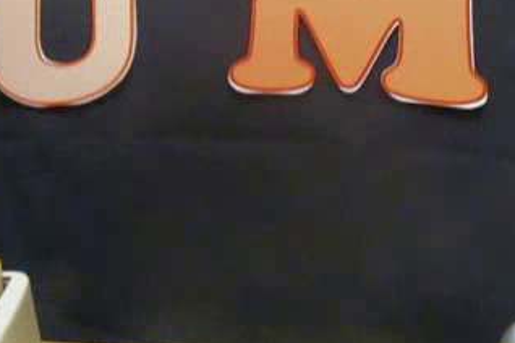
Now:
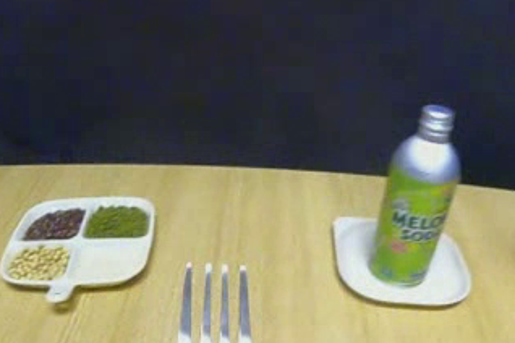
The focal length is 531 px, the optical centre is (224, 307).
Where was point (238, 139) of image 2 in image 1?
[317, 323]
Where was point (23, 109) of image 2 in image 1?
[100, 284]
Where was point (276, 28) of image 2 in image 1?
[357, 212]
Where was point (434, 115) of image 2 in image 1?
out of view
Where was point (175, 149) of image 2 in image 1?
[254, 332]
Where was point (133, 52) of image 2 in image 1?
[219, 234]
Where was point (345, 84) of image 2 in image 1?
[420, 266]
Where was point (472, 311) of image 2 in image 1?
out of view
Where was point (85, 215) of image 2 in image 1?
out of view
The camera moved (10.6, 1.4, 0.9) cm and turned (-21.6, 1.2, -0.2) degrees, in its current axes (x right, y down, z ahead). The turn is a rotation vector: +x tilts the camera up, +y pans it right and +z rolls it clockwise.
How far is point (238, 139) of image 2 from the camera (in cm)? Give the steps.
Same point in image 1: (317, 323)
Lens distortion: too large to triangulate
Depth ≈ 75.6 cm
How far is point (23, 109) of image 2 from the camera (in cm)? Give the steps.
Same point in image 1: (100, 284)
Lens distortion: too large to triangulate
Depth ≈ 75.6 cm
